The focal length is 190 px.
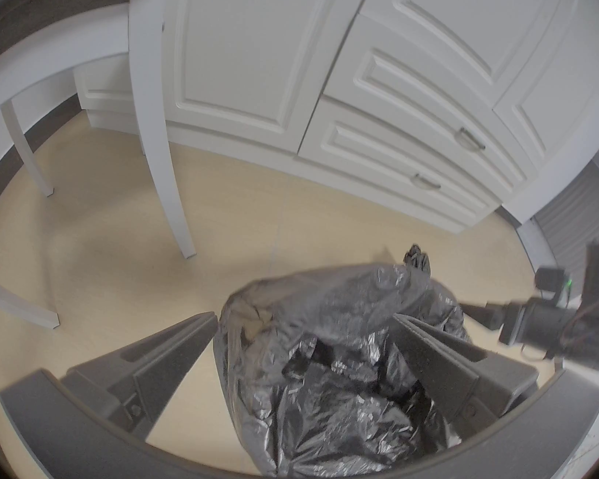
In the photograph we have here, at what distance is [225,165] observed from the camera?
0.503m

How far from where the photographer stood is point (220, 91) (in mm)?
348

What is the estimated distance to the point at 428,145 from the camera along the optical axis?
0.397 m

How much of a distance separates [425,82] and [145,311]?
710 mm

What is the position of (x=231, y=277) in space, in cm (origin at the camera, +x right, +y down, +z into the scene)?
(-13.4, 7.7, 36.4)

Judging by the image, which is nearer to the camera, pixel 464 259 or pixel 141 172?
pixel 141 172

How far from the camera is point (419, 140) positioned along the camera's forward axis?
39.5 centimetres

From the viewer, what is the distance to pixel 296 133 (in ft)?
1.430

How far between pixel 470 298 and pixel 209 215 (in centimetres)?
90.7

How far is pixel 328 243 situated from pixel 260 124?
1.149 feet

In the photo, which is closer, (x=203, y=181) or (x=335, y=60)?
(x=335, y=60)

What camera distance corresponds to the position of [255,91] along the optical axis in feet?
1.146

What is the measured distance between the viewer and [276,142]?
462 mm

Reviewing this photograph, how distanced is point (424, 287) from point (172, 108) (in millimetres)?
651

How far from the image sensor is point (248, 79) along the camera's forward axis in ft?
1.066

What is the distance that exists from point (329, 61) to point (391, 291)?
1.378 feet

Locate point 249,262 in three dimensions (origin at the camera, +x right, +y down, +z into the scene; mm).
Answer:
(-105, 49, 391)

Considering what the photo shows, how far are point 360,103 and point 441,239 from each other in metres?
0.625

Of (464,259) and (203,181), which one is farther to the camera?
(464,259)

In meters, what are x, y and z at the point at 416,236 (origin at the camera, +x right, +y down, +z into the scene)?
(0.417, -0.004, 0.613)

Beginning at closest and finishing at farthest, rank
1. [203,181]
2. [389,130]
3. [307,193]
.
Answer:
[389,130] → [203,181] → [307,193]

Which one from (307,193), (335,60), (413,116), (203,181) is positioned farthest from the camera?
(307,193)

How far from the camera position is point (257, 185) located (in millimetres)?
503
